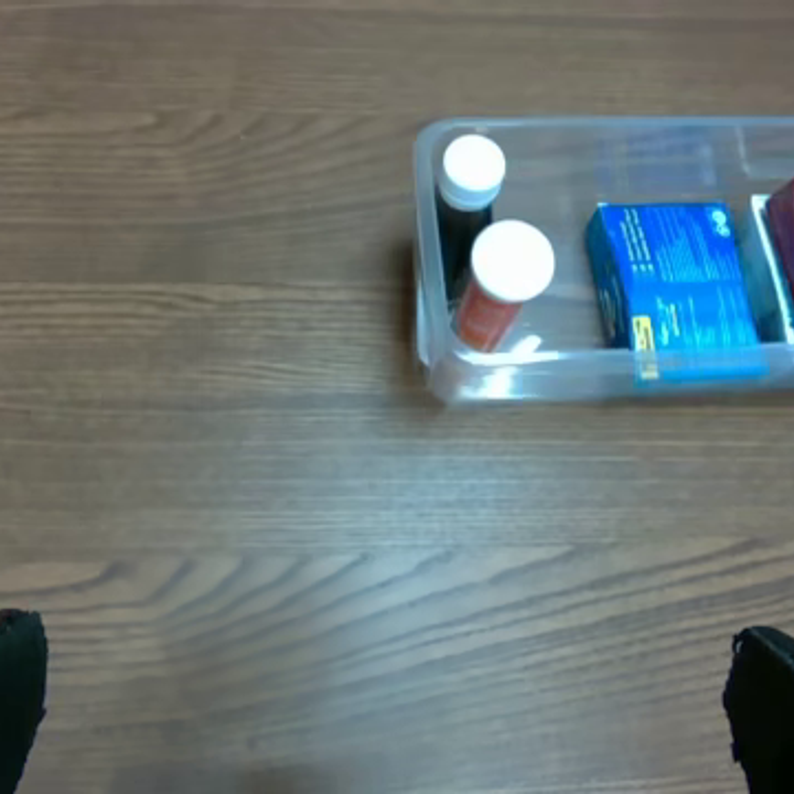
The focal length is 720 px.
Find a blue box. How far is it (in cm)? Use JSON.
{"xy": [662, 252], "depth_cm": 41.8}
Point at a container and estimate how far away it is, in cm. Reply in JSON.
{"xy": [585, 162], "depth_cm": 39.1}
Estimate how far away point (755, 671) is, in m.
0.090
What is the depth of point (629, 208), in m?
0.430
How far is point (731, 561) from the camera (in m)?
0.406
